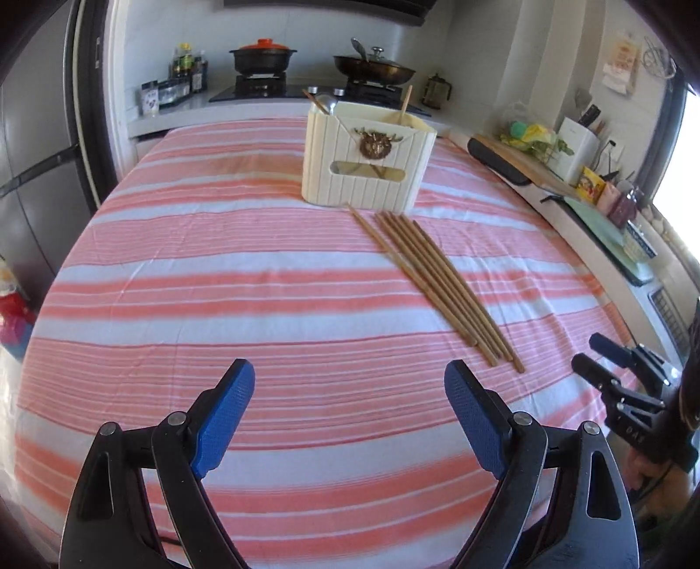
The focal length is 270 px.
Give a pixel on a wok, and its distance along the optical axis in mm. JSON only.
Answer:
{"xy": [372, 68], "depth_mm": 692}

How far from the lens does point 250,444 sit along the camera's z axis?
147 millimetres

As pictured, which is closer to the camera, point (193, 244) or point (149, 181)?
point (193, 244)

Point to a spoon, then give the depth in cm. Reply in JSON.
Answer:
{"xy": [326, 104], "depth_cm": 32.7}

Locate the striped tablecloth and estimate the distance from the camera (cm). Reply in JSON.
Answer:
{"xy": [219, 280], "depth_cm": 23.4}

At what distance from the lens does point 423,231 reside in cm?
33.8

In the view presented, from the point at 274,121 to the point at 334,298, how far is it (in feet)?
2.009

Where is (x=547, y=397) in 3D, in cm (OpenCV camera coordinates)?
(19.7, 10.6, 19.6)

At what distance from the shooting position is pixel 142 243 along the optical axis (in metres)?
0.247

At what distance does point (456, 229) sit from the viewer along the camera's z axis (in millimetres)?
363

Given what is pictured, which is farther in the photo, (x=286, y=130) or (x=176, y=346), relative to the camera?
(x=286, y=130)

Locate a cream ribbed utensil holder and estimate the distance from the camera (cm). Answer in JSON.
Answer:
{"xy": [366, 162], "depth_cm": 30.2}

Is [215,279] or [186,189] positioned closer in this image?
[215,279]

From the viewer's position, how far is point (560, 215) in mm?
426

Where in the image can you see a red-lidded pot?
(263, 56)

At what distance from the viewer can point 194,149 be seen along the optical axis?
0.437 meters

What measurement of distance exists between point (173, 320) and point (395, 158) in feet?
0.975

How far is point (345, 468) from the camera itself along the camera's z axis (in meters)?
0.146

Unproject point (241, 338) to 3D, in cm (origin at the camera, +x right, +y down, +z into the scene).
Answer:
(-8.4, 3.9, 20.0)

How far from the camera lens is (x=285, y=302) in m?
0.231

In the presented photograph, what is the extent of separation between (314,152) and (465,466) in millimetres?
348

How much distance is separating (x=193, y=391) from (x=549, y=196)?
67.4 centimetres
